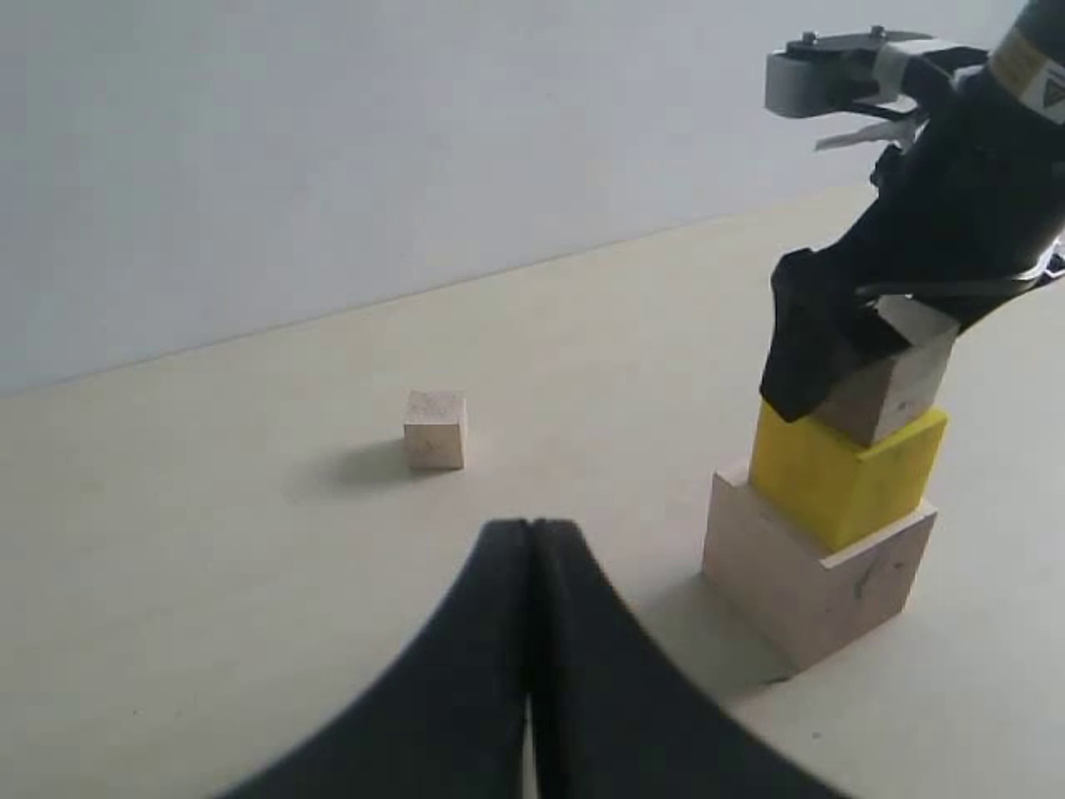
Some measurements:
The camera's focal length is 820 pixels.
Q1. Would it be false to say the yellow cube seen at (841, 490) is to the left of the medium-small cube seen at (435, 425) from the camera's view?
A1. yes

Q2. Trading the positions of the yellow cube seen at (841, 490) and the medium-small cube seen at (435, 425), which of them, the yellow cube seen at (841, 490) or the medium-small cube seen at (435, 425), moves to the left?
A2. the yellow cube

